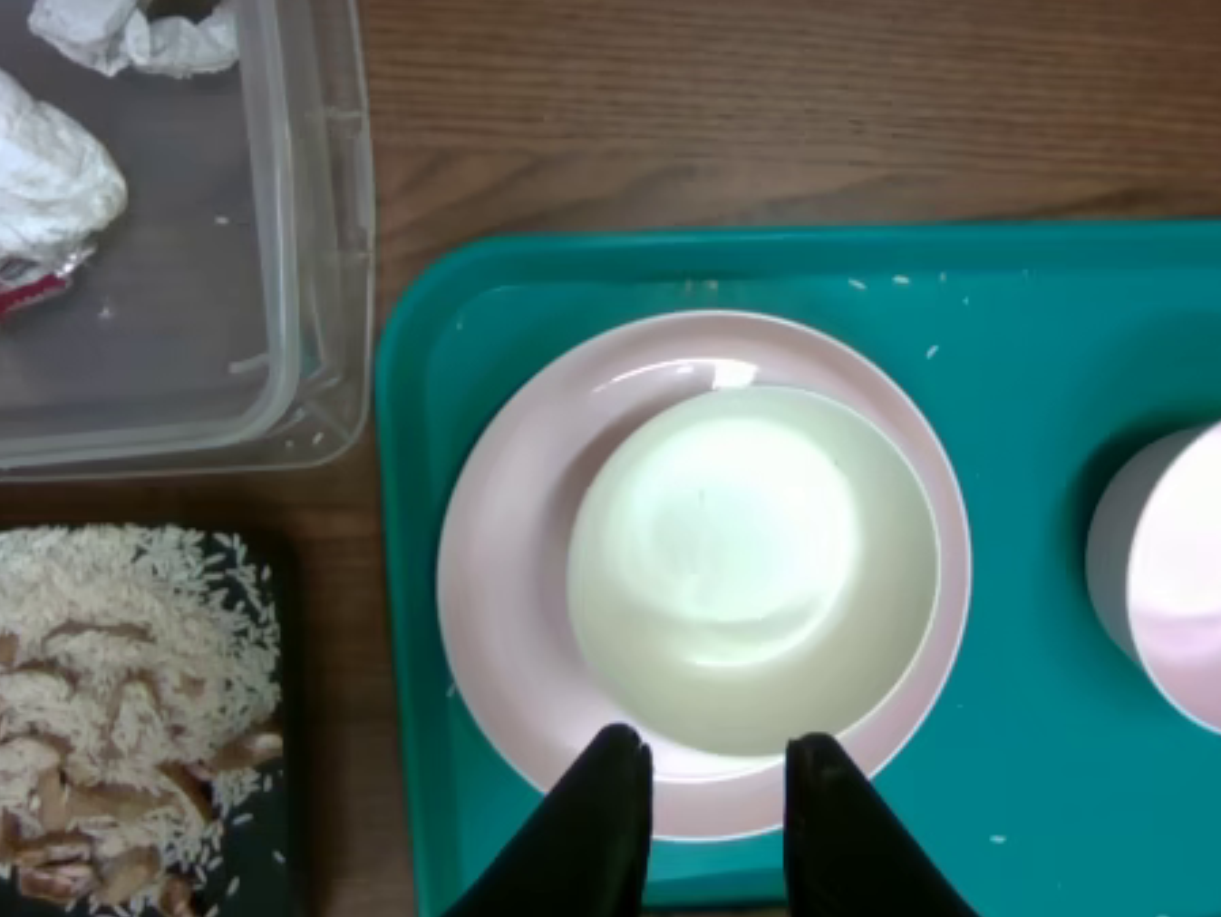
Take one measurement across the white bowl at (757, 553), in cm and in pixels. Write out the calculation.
Real size ~ 12.2 cm
Edge pixels: (753, 387), (753, 755)
Size in the image = 755 - 387 = 368 px
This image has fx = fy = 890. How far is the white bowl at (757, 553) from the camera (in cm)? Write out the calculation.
Depth = focal length * real size / size in the image = 890 * 12.2 / 368 = 29.5 cm
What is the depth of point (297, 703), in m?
0.306
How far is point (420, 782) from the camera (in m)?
0.305
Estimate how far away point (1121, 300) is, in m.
0.343
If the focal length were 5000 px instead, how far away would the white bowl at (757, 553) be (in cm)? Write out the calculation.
Depth = focal length * real size / size in the image = 5000 * 12.2 / 368 = 165.8 cm
